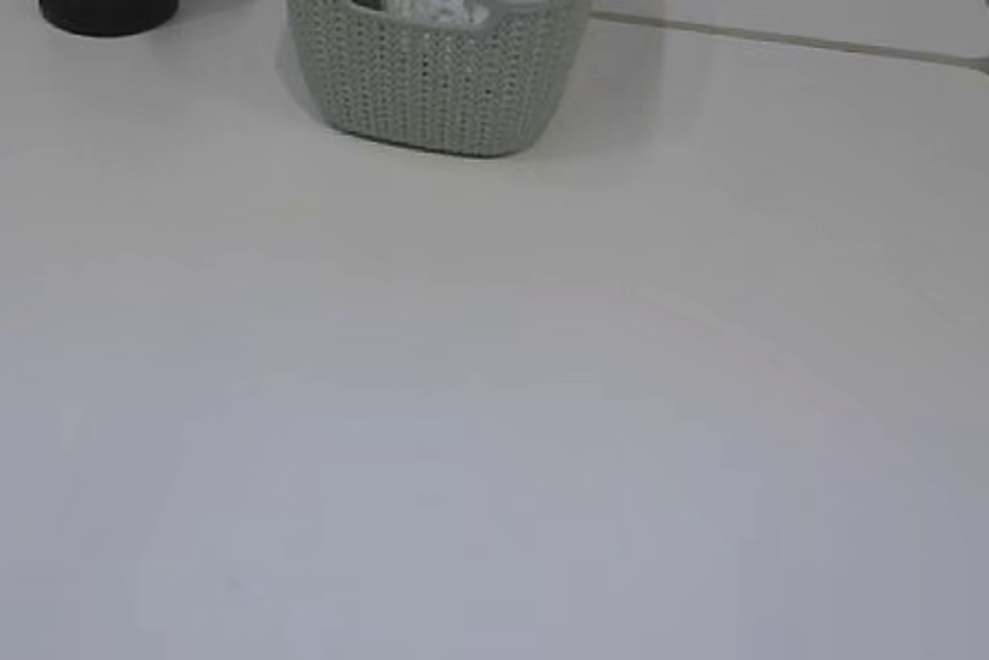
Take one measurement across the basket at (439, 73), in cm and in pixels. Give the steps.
True span ~ 13.5 cm
Opposite edges: (304, 79), (566, 79)
Span in the image = 566 - 304 = 262 px
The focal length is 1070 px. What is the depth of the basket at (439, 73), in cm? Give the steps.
Distance from the camera = focal length * true span / span in the image = 1070 * 13.5 / 262 = 55.1 cm
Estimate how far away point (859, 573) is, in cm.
41.1
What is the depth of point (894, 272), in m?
0.531
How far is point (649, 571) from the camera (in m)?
0.406
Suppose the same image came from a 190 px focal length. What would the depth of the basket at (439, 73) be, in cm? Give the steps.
Distance from the camera = focal length * true span / span in the image = 190 * 13.5 / 262 = 9.8 cm
